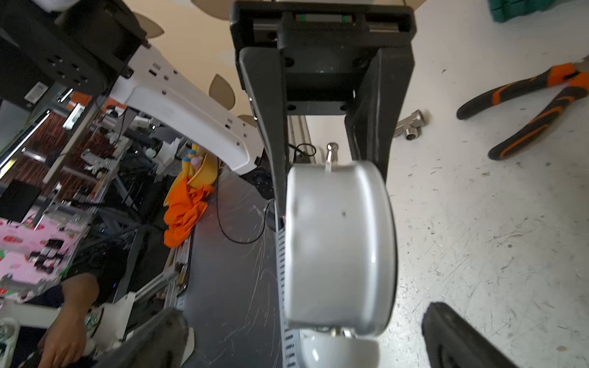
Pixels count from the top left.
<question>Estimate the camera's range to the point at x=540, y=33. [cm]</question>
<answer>about 31.9 centimetres</answer>
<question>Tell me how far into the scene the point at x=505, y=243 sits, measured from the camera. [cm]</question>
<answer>about 25.4 centimetres</answer>
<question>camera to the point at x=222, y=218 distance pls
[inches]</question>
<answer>about 27.5 inches</answer>
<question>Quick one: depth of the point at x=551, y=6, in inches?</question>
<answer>about 12.8 inches</answer>
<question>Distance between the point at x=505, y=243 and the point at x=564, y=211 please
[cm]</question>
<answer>about 5.7 centimetres</answer>
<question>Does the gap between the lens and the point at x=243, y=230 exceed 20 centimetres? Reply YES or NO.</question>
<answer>YES</answer>
